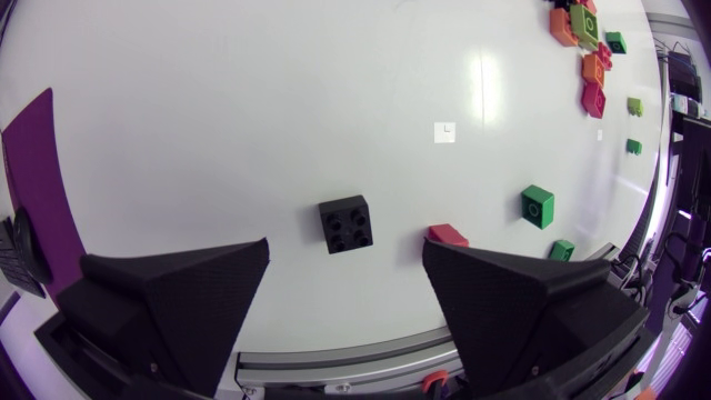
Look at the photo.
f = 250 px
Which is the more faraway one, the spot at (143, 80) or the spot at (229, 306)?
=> The spot at (143, 80).
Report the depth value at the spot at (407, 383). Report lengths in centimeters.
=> 21.5 cm.
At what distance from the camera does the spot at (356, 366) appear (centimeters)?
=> 20.5 cm.
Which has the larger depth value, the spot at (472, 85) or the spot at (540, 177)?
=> The spot at (540, 177).
